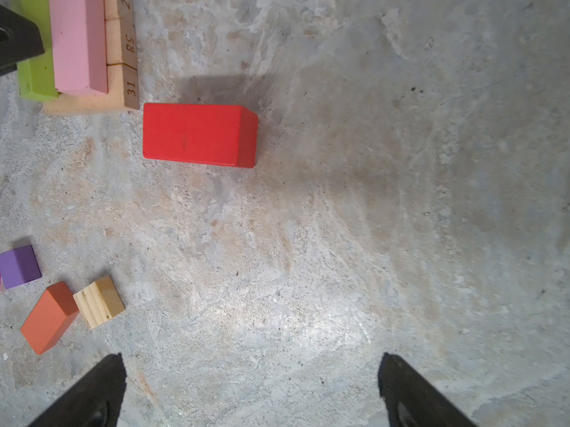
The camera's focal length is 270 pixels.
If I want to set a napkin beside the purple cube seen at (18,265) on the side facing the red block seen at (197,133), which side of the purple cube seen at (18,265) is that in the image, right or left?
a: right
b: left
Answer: a
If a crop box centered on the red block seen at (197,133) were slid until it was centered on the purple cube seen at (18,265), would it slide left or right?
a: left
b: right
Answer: a
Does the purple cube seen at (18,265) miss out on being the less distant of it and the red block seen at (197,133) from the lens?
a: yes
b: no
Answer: a
